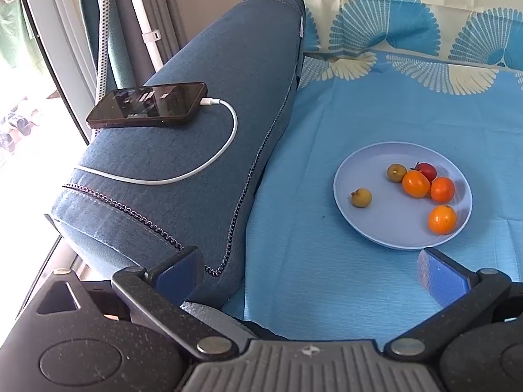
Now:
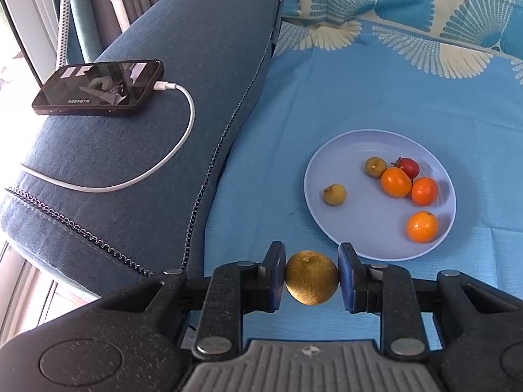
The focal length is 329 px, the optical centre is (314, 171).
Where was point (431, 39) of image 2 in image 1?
[440, 62]
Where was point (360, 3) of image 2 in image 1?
[373, 35]
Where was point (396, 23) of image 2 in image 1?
[407, 50]
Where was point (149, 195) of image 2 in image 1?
[198, 191]
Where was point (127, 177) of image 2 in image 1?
[180, 173]
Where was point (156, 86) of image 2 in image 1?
[202, 102]
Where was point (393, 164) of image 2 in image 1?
[412, 169]
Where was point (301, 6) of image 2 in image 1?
[320, 42]
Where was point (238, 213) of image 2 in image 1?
[275, 216]
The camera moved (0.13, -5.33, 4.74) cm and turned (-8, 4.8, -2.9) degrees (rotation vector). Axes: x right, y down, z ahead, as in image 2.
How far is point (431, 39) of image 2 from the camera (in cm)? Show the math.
In image 1: (440, 62)
Lens distortion: too large to triangulate
Estimated depth ≈ 65.0 cm
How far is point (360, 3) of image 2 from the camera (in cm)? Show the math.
In image 1: (373, 35)
Lens distortion: too large to triangulate
Estimated depth ≈ 61.4 cm
